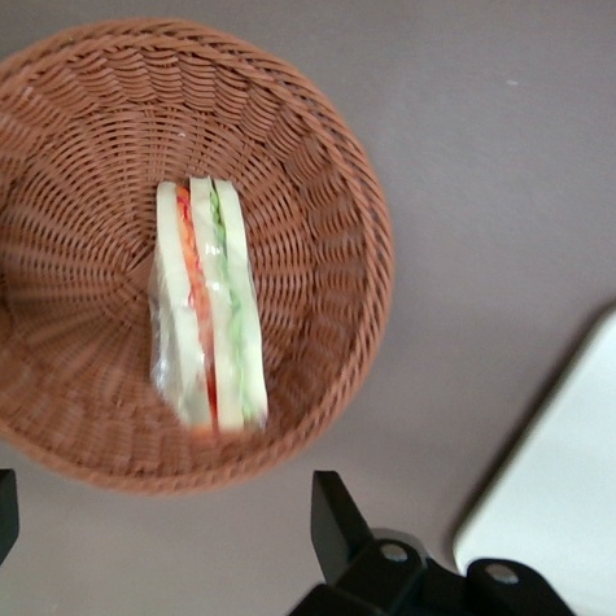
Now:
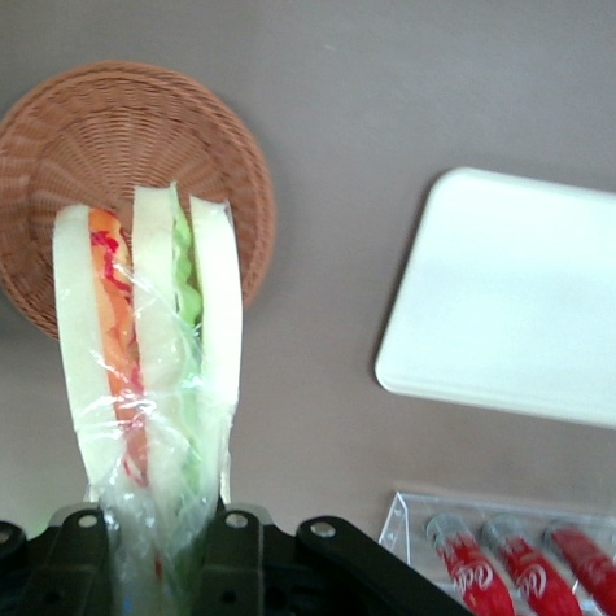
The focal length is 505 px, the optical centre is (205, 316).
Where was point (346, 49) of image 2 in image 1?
[536, 91]
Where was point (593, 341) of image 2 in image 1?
out of view
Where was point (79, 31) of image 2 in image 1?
out of view
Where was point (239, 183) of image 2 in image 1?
[333, 256]
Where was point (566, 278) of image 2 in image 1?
out of view
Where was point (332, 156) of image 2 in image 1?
[473, 242]
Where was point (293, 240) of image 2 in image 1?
[385, 351]
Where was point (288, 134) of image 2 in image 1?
[417, 197]
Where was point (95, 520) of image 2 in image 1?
on the gripper
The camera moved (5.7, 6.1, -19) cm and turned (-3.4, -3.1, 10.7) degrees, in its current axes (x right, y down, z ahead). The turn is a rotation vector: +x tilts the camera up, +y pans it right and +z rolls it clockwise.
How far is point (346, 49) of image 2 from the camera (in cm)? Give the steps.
Same point in image 1: (536, 91)
Lens distortion: small
With the camera's turn undone = (536, 91) rotated by (3.4, 3.1, -10.7) degrees = (534, -20)
Disparity in x = 534 - 346 = 188 px
Pixels from centre = 534 - 205 = 329 px
Depth = (focal length × move right - pixels from centre × move ahead) / disparity = (505 × 5.7 - 329 × (-19)) / 188 = (2878.5 - (-6251)) / 188 = 9129.5 / 188 = 48.6 cm
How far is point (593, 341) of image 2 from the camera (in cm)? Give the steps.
Same point in image 1: out of view, so can't triangulate
Estimated depth ≈ 59.2 cm
